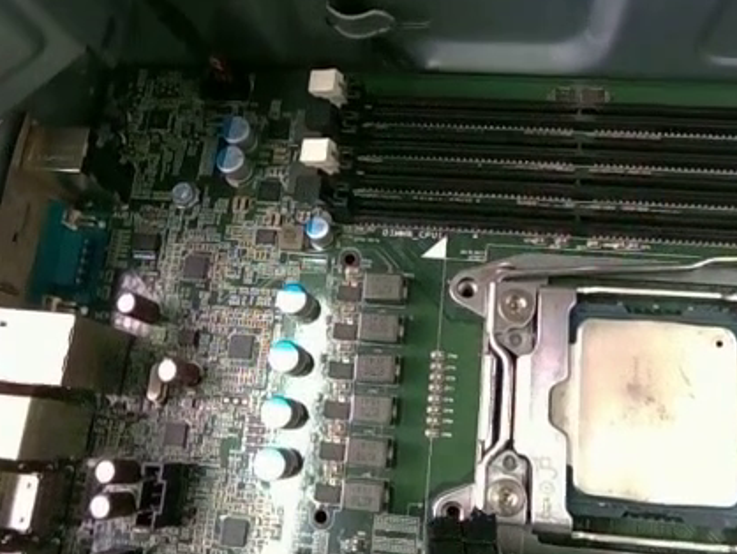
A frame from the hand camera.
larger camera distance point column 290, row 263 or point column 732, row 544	point column 290, row 263
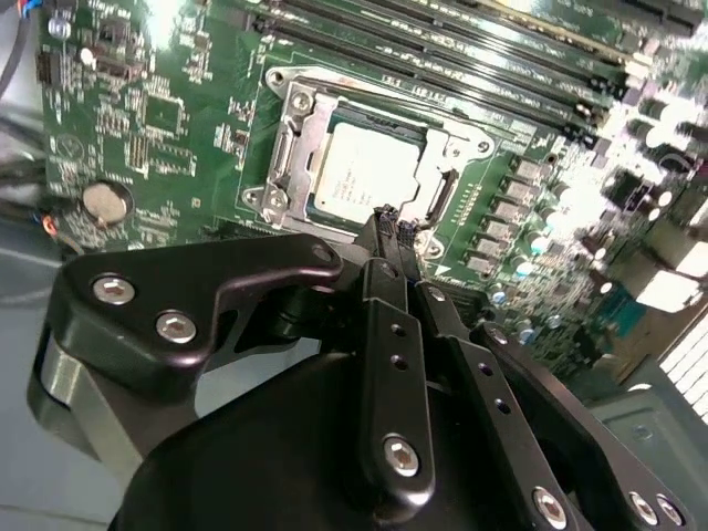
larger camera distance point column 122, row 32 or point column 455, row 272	point column 455, row 272
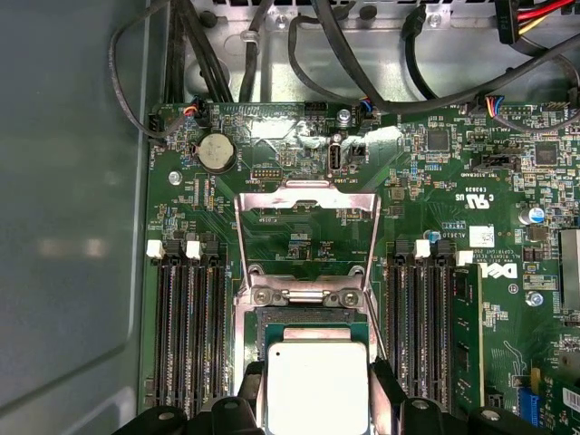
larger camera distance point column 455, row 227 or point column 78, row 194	point column 455, row 227
